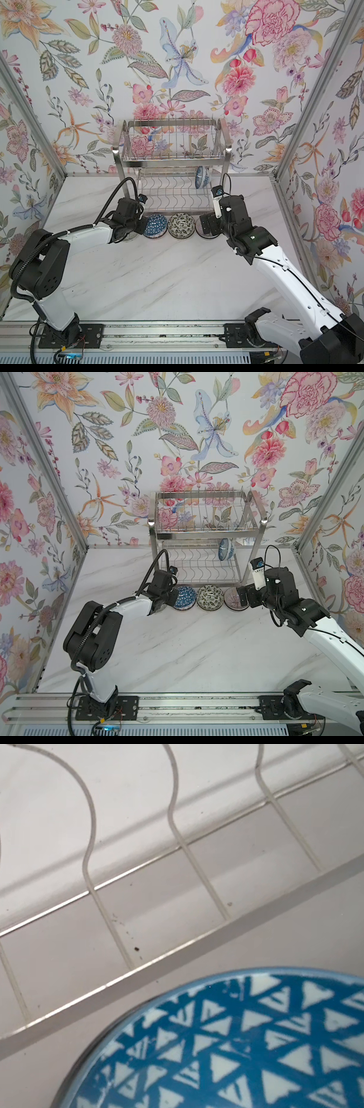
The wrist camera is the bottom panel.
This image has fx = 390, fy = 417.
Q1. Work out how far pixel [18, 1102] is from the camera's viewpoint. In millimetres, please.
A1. 139 mm

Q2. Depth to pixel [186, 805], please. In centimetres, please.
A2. 21 cm

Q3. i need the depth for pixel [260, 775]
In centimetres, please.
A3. 23 cm

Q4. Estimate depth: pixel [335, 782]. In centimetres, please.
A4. 24 cm

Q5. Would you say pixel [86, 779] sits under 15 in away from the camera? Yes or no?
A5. Yes

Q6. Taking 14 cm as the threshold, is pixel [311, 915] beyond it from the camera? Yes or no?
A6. Yes

